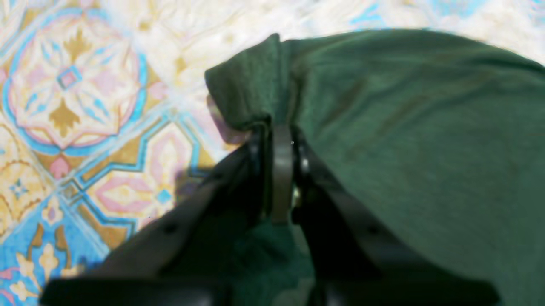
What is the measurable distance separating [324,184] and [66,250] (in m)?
0.156

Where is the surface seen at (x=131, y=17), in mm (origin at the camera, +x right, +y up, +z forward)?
(-90, 85, 142)

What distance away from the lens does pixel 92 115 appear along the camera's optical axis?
0.137 meters

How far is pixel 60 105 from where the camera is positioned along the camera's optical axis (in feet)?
0.444

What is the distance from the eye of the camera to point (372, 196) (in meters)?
0.153

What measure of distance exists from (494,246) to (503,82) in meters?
0.118

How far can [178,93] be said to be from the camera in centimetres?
14.4

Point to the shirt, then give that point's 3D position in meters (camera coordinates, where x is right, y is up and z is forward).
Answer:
(405, 127), at (0.087, 0.019, 0.157)

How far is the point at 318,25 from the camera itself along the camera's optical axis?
156 millimetres

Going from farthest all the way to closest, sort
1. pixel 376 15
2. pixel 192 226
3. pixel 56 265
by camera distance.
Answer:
pixel 376 15, pixel 56 265, pixel 192 226

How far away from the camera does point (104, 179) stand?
0.450 ft

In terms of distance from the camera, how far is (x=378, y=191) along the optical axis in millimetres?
154

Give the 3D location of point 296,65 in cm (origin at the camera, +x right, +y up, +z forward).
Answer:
(1.3, 5.6, 14.5)

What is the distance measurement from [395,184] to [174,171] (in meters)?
0.144

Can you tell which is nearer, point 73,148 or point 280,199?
point 280,199

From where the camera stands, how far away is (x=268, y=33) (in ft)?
0.499

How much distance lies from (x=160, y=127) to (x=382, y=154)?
0.471ft
